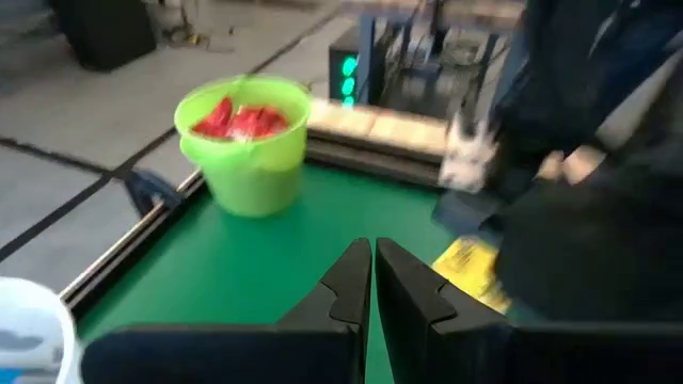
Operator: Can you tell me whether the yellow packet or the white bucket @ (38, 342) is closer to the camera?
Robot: The white bucket
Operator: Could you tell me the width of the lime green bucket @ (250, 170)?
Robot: Approximately 13 centimetres
